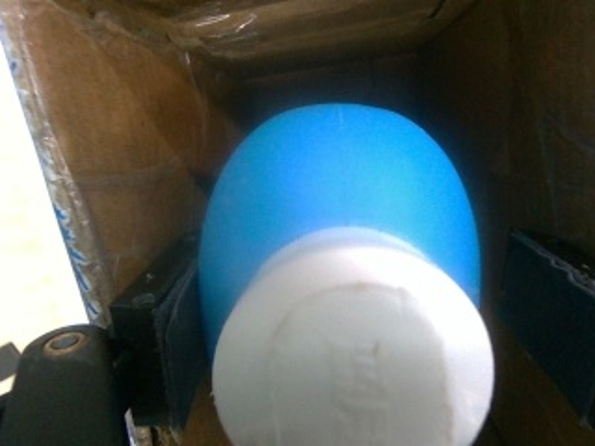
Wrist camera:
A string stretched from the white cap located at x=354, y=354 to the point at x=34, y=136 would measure 0.060 meters.
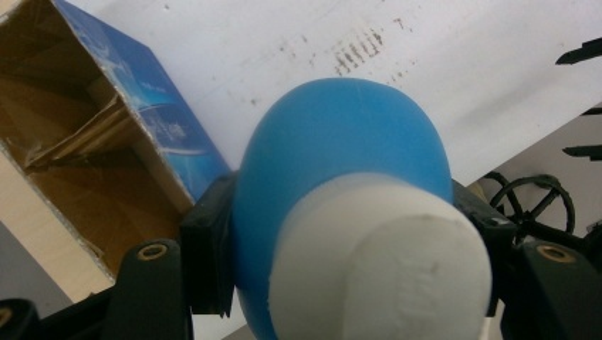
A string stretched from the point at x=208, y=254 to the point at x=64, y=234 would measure 0.485 meters.
